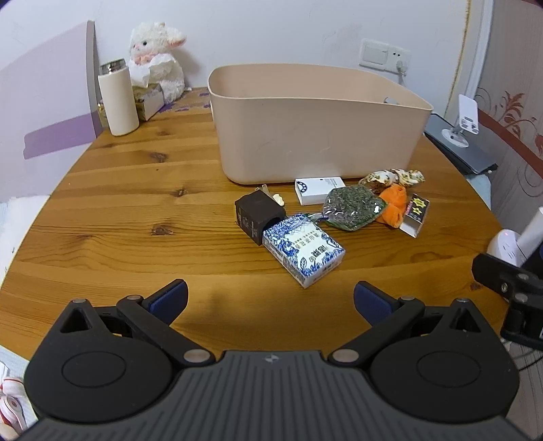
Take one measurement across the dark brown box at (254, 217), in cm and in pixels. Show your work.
Actual size ≈ 4.4 cm
Opposite edges: (241, 228), (275, 201)
Apparent size = √((275 - 241)² + (228 - 201)²) = 43 px
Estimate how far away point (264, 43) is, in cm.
56.3
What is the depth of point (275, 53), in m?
0.587
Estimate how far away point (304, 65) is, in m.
0.372
